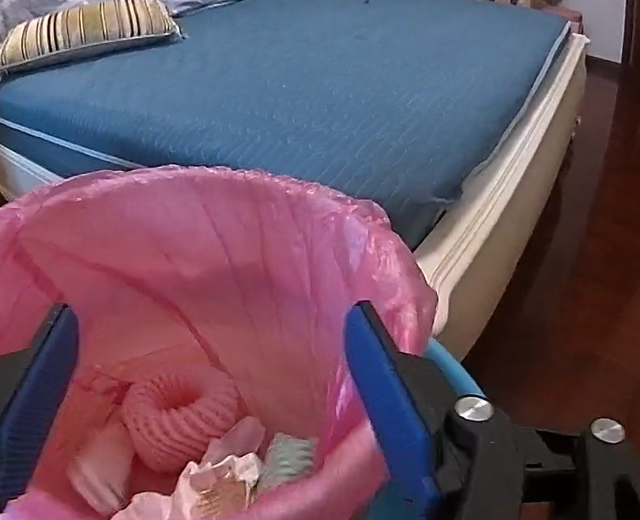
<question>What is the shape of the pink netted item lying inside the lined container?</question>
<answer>It is shaped like a ring.</answer>
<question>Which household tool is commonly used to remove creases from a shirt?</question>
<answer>A clothes iron</answer>
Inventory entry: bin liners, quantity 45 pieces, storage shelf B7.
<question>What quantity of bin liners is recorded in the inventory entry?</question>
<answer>The recorded quantity of bin liners is 45 pieces.</answer>
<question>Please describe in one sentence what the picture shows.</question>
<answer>A gripper with blue-padded fingers is positioned over a bin lined with a pink plastic bag containing some discarded items, with a blue-covered mattress and a striped pillow behind it.</answer>
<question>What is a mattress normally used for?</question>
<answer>Sleeping or resting on</answer>
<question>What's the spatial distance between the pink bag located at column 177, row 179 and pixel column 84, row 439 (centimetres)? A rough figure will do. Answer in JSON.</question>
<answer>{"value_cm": 19}</answer>
